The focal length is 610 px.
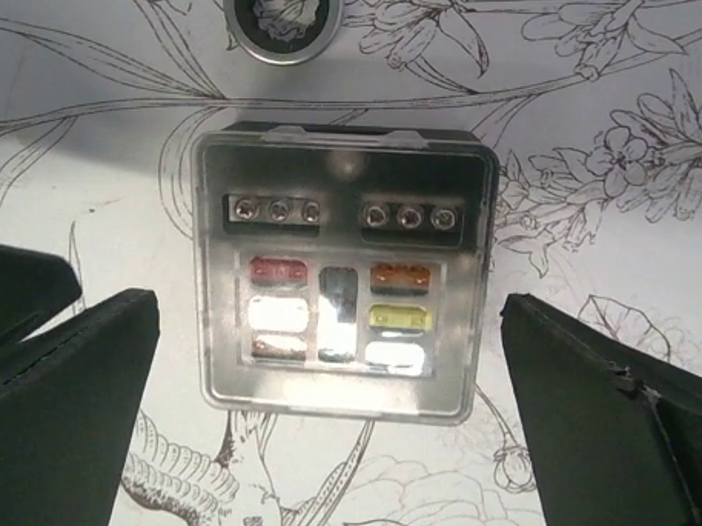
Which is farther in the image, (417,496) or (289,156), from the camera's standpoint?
(417,496)

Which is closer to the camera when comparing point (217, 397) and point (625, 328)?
point (217, 397)

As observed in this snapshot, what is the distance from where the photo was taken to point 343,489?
0.809 feet

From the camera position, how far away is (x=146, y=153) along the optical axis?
204 millimetres

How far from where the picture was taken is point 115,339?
11.9 centimetres

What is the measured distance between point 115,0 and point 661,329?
0.215 m

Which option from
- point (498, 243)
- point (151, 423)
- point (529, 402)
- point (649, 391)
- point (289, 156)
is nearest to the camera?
point (649, 391)

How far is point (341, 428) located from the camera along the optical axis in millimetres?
237

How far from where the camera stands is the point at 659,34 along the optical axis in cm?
18.1

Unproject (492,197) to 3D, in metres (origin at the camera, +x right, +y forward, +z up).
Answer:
(0.038, 0.165, 0.018)

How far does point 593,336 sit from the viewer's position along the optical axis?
11.5 centimetres

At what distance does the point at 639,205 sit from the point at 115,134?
0.583 feet

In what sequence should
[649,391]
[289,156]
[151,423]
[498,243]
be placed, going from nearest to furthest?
[649,391]
[289,156]
[498,243]
[151,423]

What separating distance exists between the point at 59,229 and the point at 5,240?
0.88 inches

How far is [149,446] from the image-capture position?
246 mm

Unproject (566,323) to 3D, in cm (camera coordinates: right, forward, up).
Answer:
(4.3, 12.2, -1.2)

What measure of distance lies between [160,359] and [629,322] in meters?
0.172

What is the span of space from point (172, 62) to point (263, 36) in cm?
3.4

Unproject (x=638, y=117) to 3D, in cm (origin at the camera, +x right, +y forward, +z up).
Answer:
(9.1, 19.0, 4.6)

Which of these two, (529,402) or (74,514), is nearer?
(74,514)

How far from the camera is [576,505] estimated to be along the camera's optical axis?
11.0cm

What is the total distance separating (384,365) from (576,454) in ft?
0.265

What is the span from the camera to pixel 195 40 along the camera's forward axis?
19.1cm
